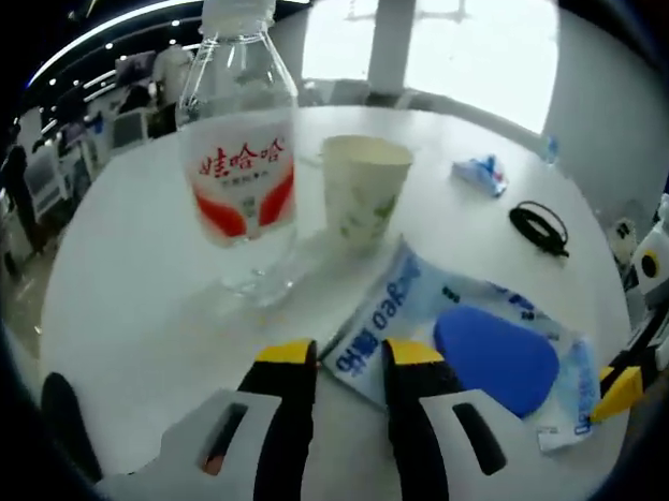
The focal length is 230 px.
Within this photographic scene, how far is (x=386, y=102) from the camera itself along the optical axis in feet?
6.983

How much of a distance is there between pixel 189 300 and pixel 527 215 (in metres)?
0.438

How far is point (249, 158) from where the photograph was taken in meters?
0.078

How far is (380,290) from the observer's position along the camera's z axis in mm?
128

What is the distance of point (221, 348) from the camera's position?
0.379 ft

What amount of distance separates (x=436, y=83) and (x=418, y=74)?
27.5cm

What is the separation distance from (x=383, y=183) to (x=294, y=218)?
0.063 m

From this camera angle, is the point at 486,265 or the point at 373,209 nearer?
the point at 373,209

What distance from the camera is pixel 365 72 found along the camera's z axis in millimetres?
2446

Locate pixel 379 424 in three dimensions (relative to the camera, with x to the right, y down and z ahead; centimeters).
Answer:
(2.1, 8.9, 9.0)

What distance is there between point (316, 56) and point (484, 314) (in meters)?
4.414

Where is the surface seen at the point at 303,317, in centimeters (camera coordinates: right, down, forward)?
(-2.0, 4.2, 13.8)

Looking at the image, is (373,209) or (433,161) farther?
(433,161)

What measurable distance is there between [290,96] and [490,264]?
21.4 cm

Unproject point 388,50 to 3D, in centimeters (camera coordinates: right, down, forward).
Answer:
(63.2, -251.7, 199.2)

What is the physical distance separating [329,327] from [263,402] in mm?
75

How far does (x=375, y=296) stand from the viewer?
125 mm

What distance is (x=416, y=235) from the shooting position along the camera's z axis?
0.680 ft

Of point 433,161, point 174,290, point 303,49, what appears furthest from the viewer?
point 303,49

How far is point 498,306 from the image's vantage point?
5.56 inches

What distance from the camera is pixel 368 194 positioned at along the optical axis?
14.5 cm

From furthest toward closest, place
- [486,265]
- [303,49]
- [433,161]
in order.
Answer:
[303,49] → [433,161] → [486,265]

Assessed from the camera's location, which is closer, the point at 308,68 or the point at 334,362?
the point at 334,362
